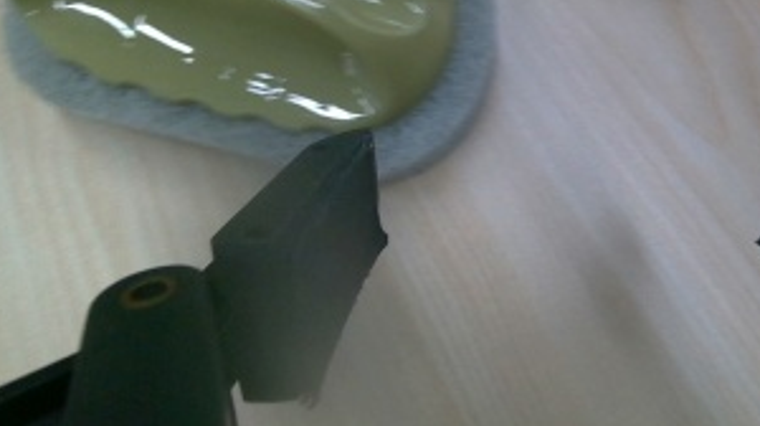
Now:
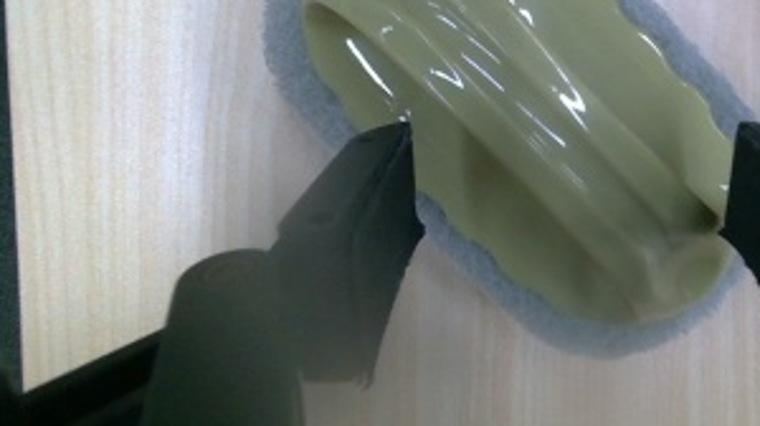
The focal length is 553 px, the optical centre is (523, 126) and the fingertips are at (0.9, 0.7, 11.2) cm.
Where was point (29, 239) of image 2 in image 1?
out of view
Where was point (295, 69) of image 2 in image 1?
[40, 68]
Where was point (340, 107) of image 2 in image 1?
[89, 72]
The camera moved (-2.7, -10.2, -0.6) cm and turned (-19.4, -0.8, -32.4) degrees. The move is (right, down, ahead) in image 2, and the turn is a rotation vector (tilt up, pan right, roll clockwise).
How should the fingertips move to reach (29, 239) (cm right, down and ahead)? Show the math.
Match in image 1: out of view, so can't triangulate
Depth ~ 15.1 cm
Right of the camera ~ -13.7 cm
Down from the camera ~ 3.1 cm
From the fingertips = (right, down, depth) - fingertips = (-13.7, 3.1, 15.1) - (0.9, 0.7, 11.2) = (-14.6, 2.4, 3.9) cm
Is that point where the fingertips would close? no
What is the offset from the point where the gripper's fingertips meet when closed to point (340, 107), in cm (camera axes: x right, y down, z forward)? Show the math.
Match in image 1: (89, 72)
Lens distortion: small
Corrected for the turn = (89, 72) rotated by (19.4, 0.8, 32.4) degrees = (193, -395)
Disparity in y = -395 - 107 = -502 px
Pixels from centre = -395 - 126 = -521 px
Depth = (focal length * move down - pixels from centre * move ahead) / disparity = (553 * (-10.2) - (-521) * (-0.6)) / (-502) = (-5640.6 - 312.6) / (-502) = -5953.2 / (-502) = 11.9 cm
Right of the camera = (x - centre x) * depth / focal length = (340 - 523) * 11.9 / 553 = -3.9 cm
Down from the camera = (y - centre y) * depth / focal length = (107 - 126) * 11.9 / 553 = -0.4 cm
From the fingertips = (right, down, depth) - fingertips = (-3.9, -0.4, 11.9) - (0.9, 0.7, 11.2) = (-4.8, -1.1, 0.7) cm
Is that point where the fingertips would close? maybe
